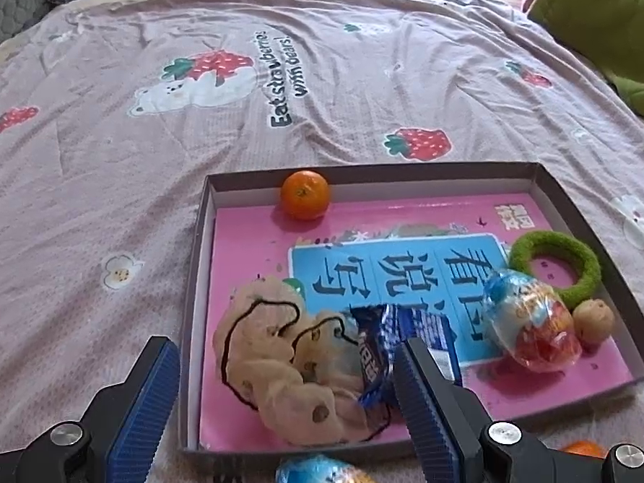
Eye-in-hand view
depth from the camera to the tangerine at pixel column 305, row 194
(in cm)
Roughly 33.4 cm from the viewpoint.
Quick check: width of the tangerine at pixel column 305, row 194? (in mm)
I'd say 39 mm.
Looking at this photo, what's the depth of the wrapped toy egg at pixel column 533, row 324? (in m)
About 0.223 m from the camera.
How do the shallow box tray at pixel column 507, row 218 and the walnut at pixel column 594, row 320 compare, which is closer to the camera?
Closer: the walnut
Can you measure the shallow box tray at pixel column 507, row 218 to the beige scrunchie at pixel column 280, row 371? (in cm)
approx 25.2 cm
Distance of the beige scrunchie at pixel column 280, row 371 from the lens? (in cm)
Approximately 19.9 cm.
